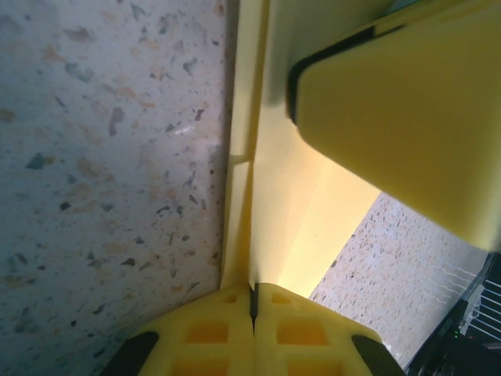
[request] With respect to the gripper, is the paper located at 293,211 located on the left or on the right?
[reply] Right
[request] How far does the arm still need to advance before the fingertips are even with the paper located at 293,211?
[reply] 1.5 cm
